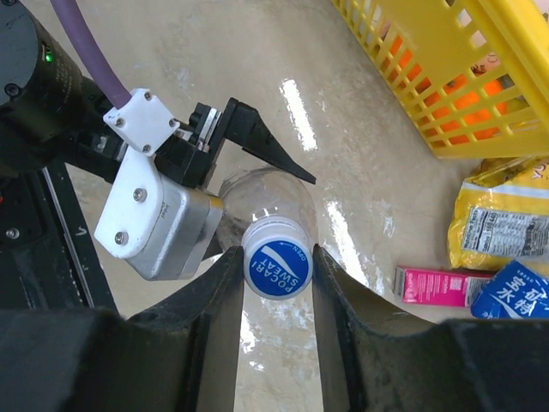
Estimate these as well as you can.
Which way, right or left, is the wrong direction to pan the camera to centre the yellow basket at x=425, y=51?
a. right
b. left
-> b
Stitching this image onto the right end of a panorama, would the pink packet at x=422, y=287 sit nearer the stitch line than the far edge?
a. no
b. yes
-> a
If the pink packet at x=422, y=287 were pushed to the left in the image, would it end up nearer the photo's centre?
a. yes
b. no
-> a
